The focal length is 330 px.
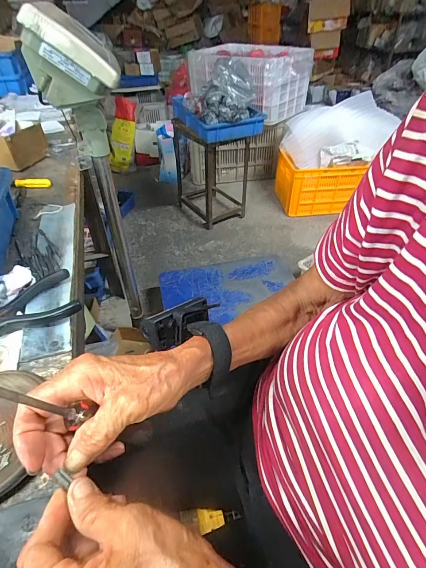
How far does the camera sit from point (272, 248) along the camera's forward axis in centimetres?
155.7

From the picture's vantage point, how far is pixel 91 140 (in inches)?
27.86

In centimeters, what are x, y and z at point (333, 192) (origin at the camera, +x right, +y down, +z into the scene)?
(60.7, -46.0, 164.6)

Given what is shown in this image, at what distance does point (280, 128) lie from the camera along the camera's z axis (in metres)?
1.88

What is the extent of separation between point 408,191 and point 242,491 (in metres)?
0.35

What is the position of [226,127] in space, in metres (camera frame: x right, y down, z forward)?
(0.051, -0.608, 1.272)

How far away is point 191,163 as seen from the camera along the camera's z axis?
2.05 metres

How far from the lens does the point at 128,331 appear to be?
3.791 ft

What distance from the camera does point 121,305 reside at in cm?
131.7

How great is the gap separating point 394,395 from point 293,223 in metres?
1.55

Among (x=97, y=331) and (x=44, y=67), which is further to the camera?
(x=97, y=331)

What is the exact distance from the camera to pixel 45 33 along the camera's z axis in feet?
1.60

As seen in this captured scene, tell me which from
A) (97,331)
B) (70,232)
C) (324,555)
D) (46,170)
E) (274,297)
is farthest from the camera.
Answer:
(97,331)

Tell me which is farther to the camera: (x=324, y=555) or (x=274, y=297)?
(x=274, y=297)

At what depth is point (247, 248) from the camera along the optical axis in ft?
5.14

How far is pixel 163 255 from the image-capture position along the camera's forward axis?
154.9 centimetres

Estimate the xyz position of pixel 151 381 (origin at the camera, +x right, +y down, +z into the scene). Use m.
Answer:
(-0.043, 0.068, 0.228)

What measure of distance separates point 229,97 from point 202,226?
0.63 meters

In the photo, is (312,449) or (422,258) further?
(312,449)

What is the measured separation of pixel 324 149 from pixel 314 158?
0.256 ft

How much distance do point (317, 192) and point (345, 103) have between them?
0.42 metres

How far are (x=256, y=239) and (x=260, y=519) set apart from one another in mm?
1353

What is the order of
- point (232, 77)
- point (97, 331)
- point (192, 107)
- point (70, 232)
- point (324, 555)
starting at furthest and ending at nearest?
point (192, 107) > point (232, 77) > point (97, 331) > point (70, 232) > point (324, 555)
